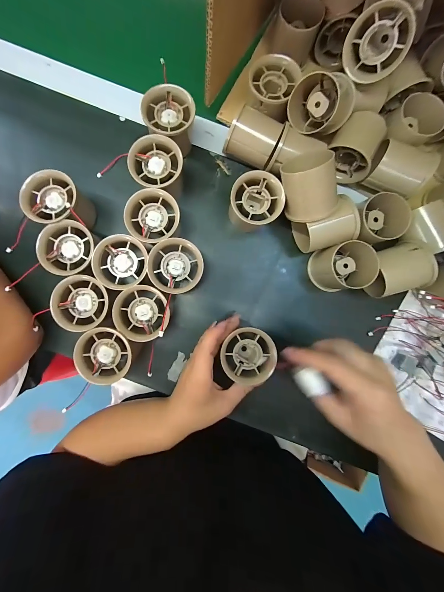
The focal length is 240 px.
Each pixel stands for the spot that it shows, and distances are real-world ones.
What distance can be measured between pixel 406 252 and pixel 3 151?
0.710m

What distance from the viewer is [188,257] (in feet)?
0.807

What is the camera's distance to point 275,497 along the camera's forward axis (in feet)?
1.045

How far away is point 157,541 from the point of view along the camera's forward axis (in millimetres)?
304

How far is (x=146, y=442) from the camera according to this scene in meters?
0.254

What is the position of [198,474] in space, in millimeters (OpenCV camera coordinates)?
(-33, 238, 343)

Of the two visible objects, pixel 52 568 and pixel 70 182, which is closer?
pixel 70 182

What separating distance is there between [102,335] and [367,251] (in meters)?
0.296

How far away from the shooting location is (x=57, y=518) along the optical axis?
0.266m

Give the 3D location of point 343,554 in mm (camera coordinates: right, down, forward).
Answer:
(119, 256, 268)

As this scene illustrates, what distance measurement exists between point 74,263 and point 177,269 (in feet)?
0.350

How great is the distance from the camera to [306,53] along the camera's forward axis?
273mm

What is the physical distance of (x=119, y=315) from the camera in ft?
0.781

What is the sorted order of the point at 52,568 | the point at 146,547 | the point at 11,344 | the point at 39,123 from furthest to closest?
the point at 39,123 > the point at 146,547 > the point at 52,568 > the point at 11,344

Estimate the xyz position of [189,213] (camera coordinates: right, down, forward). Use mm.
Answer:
(-44, -109, 299)

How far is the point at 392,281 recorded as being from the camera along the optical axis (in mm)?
287

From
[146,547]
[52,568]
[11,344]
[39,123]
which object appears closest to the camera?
[11,344]

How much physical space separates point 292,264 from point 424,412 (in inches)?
9.38

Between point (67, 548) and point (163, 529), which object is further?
point (163, 529)

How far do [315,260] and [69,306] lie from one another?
0.918 ft

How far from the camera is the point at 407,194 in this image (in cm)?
27.1

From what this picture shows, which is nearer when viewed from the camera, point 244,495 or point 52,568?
point 52,568

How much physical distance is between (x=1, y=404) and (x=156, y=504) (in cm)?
37.8
